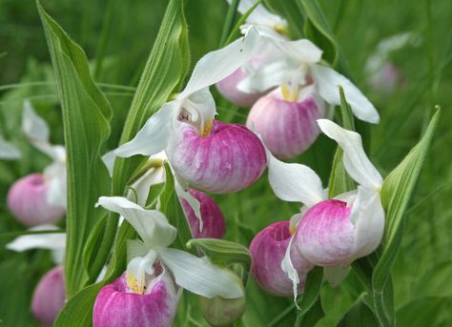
From the lens, the pink and white lady's slipper at <338, 214> is about 19.7 in away.
In this image, the depth of the white drooping petal at <200, 275> is roughly 20.5 in.
Going straight from the pink and white lady's slipper at <338, 214> to the white drooping petal at <200, 275> covers 2.7 in.
Measured in 3D, the distance from the point at <100, 243> to the point at <168, 60> is 4.0 in.
The z-distance from the camera to the point at <297, 130> is 24.9 in.
The point at <100, 243> is at a depth of 22.2 in.
